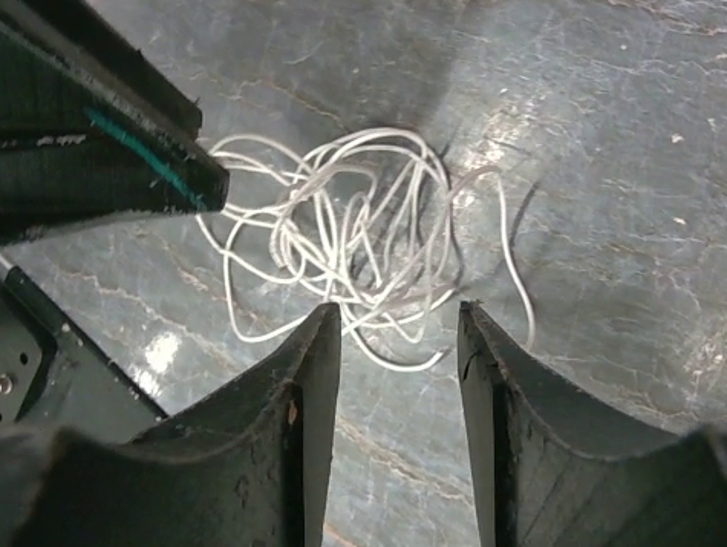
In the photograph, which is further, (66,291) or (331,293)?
(66,291)

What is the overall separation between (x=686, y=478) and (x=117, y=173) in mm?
142

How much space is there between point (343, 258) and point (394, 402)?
2.33 inches

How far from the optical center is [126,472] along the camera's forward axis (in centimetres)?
4.3

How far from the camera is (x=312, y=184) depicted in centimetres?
23.9

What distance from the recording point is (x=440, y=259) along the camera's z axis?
21.9 centimetres

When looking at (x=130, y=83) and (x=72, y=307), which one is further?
(x=72, y=307)

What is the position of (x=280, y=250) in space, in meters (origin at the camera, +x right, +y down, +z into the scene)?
(-0.034, -0.010, 0.249)

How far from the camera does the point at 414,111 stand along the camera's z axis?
217mm

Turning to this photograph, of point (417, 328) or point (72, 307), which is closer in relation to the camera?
point (417, 328)

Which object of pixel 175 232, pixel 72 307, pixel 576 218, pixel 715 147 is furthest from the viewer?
pixel 72 307

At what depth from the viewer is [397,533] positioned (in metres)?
0.240

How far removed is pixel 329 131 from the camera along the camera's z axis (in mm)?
233

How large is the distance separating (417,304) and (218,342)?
0.097 m

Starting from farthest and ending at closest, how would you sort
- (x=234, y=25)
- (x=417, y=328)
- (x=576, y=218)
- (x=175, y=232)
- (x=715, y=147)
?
(x=175, y=232), (x=234, y=25), (x=417, y=328), (x=576, y=218), (x=715, y=147)

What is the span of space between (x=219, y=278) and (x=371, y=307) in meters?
0.073

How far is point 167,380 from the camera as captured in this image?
28.5cm

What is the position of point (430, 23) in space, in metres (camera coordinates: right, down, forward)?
(0.024, -0.090, 0.210)

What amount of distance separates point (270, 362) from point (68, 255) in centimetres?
23.7

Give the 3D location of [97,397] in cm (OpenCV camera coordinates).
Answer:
(-13.0, 6.1, 30.5)

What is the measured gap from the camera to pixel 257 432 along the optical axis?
0.077 metres

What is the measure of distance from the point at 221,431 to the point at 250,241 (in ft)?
0.600

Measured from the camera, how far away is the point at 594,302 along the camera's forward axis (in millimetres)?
196
